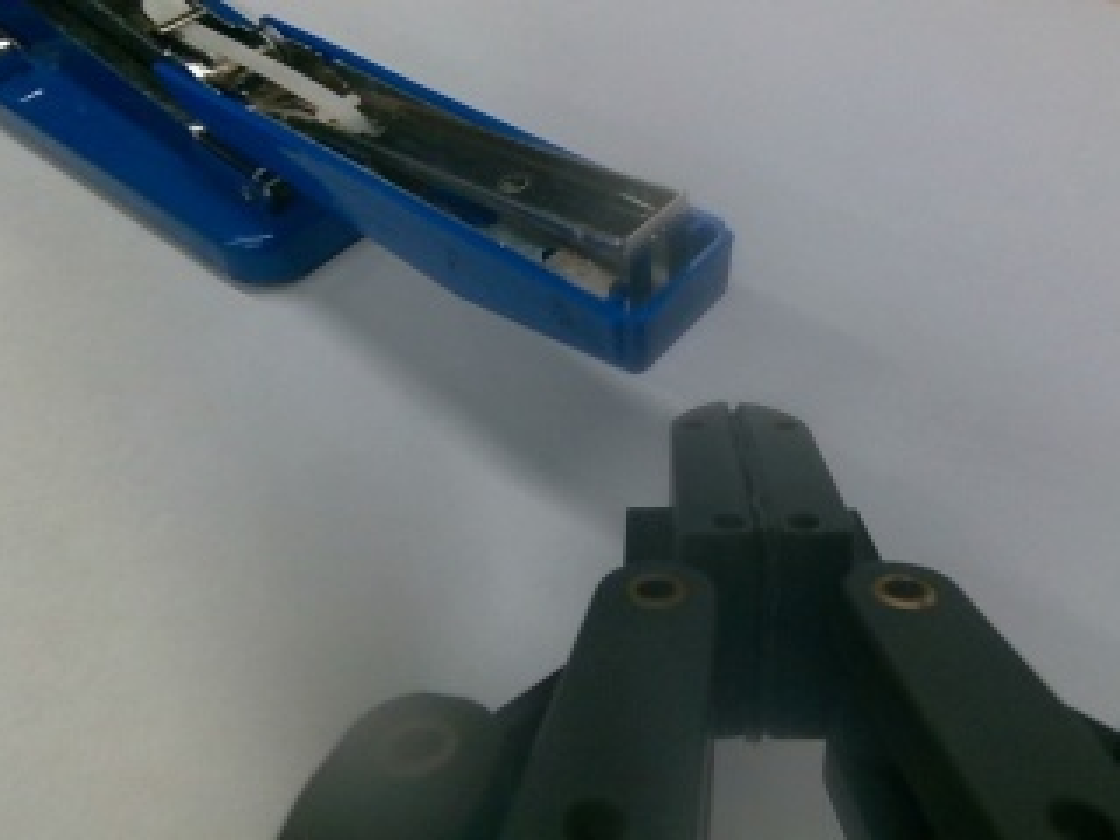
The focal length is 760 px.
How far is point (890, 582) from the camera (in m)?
0.070
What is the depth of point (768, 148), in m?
0.188
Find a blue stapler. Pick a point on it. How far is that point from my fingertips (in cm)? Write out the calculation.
Where the fingertips would meet: at (724, 463), depth ~ 11.2 cm
Blue stapler: at (271, 148), depth ~ 13.1 cm
Forward = object depth - fingertip depth = 13.1 - 11.2 = 1.9 cm
Right of the fingertips ~ -7.7 cm
Down from the fingertips ~ -5.3 cm
Total distance = sqrt(forward**2 + right**2 + down**2) = sqrt(1.9**2 + (-7.7)**2 + (-5.3)**2) = 9.5 cm
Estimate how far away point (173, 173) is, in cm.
15.2
